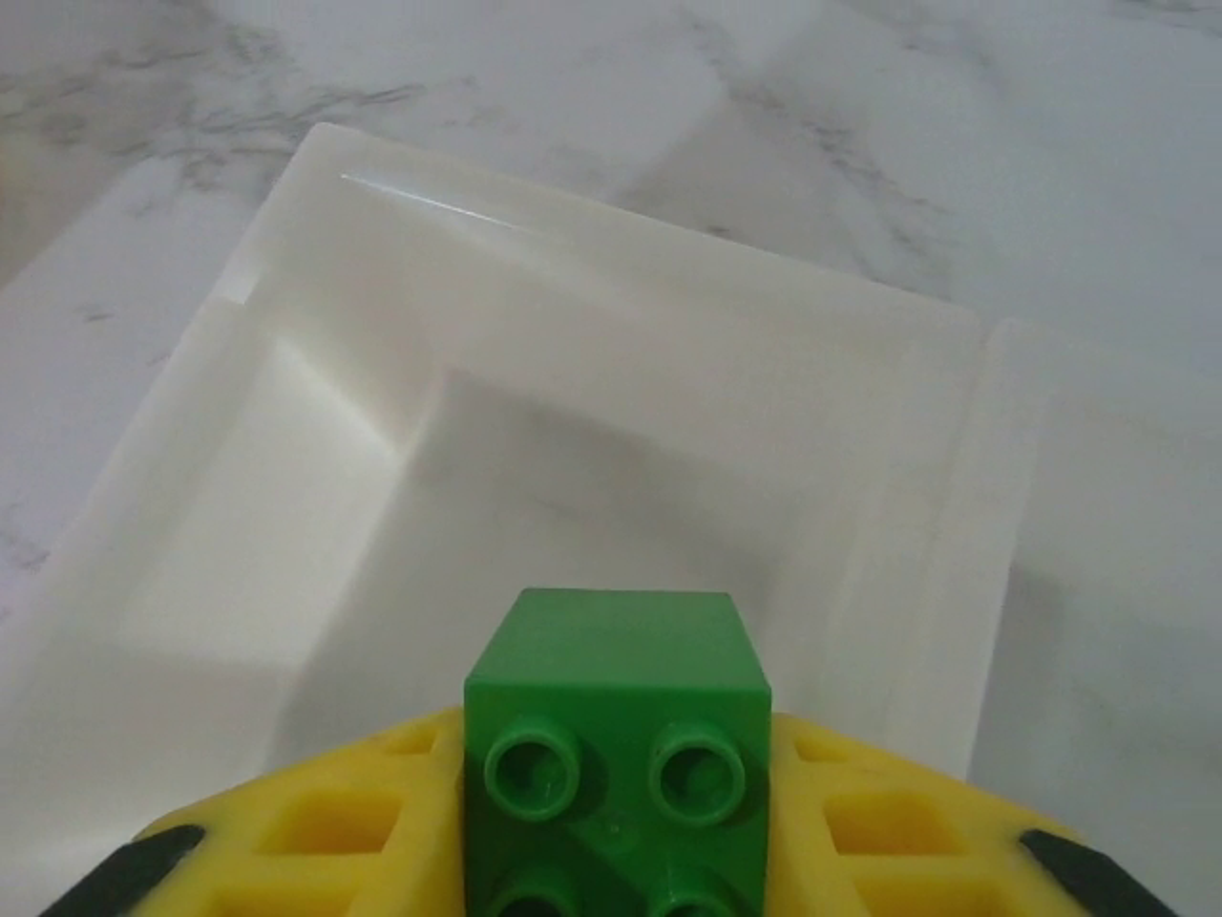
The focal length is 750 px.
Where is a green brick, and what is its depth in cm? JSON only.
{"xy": [617, 734], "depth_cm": 7.4}
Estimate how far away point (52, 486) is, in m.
0.200
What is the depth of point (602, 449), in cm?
19.5
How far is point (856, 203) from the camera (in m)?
0.215
